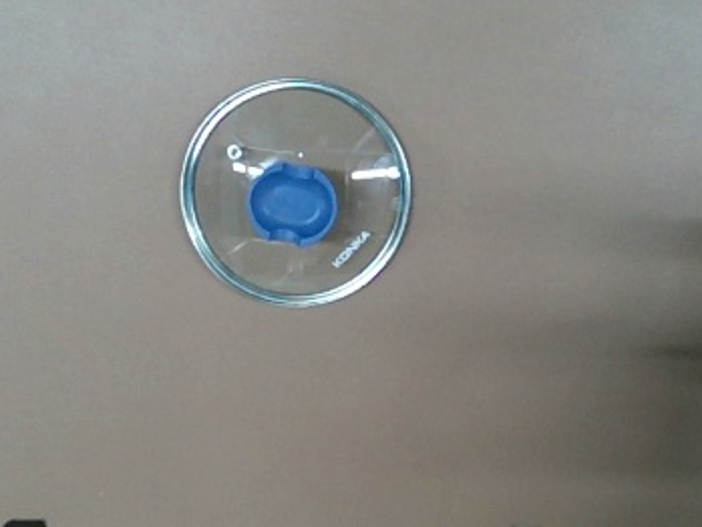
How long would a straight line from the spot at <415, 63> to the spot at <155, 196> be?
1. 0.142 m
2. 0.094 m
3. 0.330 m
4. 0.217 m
4
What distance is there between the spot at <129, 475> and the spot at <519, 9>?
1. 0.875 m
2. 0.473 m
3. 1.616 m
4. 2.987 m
2
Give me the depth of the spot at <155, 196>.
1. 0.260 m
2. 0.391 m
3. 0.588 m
3
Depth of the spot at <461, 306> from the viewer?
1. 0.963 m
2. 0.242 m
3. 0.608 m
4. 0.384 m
3
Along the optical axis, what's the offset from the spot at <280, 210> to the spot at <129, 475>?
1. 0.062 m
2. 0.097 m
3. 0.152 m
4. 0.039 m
2
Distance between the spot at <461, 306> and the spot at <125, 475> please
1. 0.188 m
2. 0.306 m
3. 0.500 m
2
